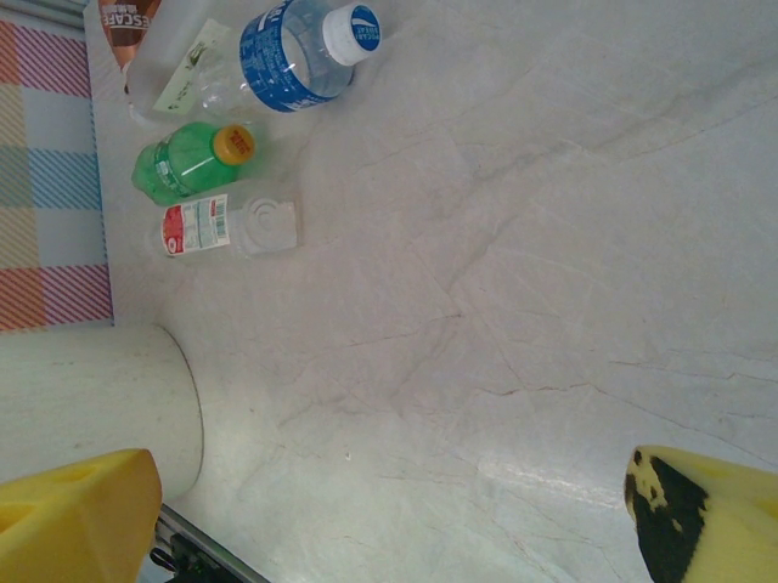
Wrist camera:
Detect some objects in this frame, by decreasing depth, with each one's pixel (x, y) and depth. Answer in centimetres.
1. colorful checkered cloth: [54, 266]; 71.2 cm
2. white cylindrical object: [67, 397]; 46.7 cm
3. white plastic container: [159, 75]; 43.0 cm
4. white cylindrical object: [172, 33]; 40.1 cm
5. green plastic bottle: [197, 158]; 39.6 cm
6. clear plastic bottle: [243, 219]; 35.0 cm
7. clear plastic bottle: [298, 55]; 29.0 cm

